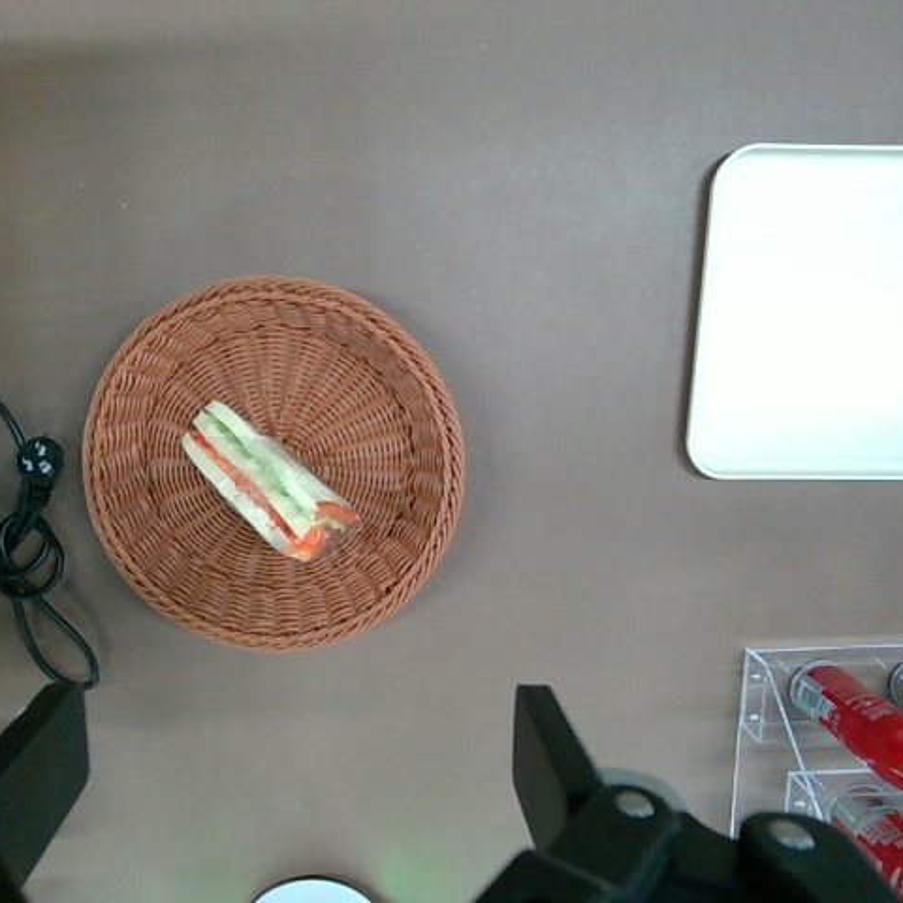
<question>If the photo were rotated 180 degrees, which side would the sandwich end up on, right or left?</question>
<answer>right</answer>
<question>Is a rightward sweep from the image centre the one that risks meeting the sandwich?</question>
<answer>no</answer>
